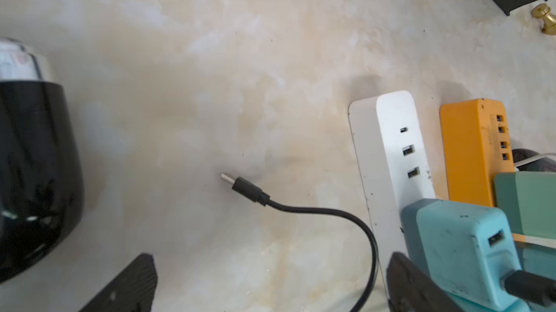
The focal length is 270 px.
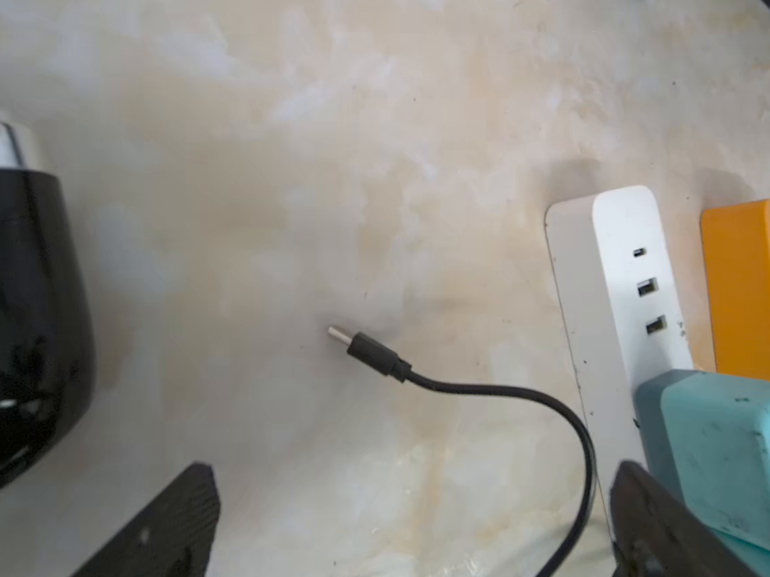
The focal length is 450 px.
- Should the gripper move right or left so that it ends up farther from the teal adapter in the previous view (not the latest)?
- left
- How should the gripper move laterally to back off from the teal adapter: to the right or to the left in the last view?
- left
